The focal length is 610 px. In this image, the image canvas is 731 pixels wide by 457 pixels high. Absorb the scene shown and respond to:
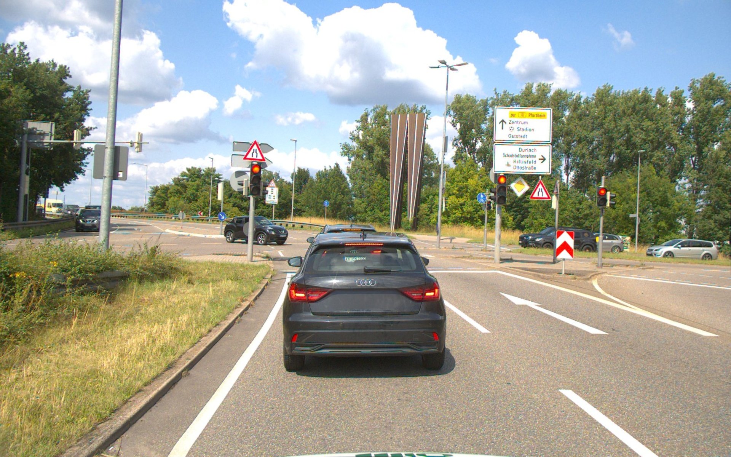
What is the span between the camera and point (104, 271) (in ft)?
32.7

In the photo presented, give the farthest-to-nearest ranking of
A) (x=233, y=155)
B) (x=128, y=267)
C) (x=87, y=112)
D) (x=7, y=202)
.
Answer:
(x=87, y=112), (x=7, y=202), (x=233, y=155), (x=128, y=267)

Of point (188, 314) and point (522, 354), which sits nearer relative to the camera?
point (522, 354)

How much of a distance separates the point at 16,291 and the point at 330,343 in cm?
372

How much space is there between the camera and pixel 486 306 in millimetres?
11473

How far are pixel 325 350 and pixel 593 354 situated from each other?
11.4 ft

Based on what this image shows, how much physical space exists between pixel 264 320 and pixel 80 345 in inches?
139

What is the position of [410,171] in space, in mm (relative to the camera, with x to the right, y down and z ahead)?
(4106, -5325, 64515)

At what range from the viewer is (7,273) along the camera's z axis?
6.95 m

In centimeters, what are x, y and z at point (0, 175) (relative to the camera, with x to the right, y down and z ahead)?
(-2591, -327, 4294)

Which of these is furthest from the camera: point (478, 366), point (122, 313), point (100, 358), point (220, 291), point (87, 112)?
point (87, 112)

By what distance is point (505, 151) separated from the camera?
78.7ft

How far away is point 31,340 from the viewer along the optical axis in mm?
6310

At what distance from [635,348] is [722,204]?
83081mm

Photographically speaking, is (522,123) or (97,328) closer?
(97,328)

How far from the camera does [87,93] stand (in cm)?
5446

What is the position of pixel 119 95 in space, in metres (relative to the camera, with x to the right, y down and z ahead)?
(-4.67, -2.29, 11.40)

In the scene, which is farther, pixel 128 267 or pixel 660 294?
pixel 660 294

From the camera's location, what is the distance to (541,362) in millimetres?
6974

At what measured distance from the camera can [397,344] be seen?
5998 millimetres

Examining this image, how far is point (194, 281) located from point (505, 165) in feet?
47.1

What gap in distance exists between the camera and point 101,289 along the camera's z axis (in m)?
9.21

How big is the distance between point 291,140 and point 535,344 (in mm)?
54194
